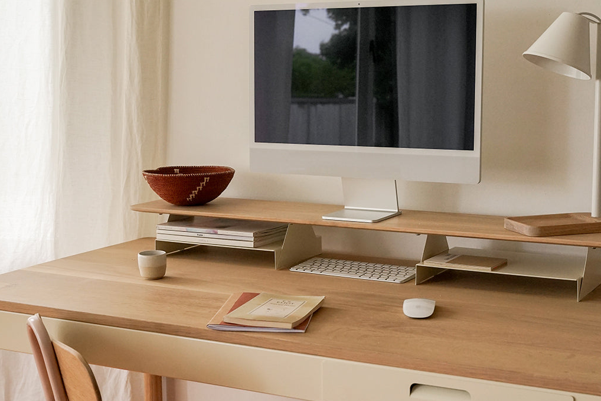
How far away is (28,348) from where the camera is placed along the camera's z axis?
1591 mm

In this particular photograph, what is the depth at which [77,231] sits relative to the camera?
2286 mm

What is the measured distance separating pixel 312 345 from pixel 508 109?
0.85 m

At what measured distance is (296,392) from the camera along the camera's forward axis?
4.47ft

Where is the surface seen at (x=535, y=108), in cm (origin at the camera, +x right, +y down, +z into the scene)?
(56, -22, 182)

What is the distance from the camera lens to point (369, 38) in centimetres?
179

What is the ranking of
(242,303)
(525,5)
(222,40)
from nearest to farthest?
(242,303), (525,5), (222,40)

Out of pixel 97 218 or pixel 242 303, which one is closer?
pixel 242 303

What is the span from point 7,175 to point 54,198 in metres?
0.14

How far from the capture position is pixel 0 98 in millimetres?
2193

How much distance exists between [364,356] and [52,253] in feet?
4.20

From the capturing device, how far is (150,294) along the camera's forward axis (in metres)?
1.65

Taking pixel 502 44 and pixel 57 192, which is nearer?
pixel 502 44

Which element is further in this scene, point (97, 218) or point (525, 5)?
point (97, 218)

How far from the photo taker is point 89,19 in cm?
223

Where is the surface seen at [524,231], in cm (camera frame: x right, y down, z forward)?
(46, 6, 158)

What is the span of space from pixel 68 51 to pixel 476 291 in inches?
52.5

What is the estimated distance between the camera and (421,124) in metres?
1.75

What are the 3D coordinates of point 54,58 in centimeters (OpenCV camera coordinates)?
(-70, -40, 219)

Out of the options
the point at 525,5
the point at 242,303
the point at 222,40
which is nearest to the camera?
the point at 242,303

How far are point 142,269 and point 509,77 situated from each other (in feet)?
3.21

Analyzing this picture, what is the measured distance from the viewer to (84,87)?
225 cm

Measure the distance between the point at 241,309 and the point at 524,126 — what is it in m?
0.84
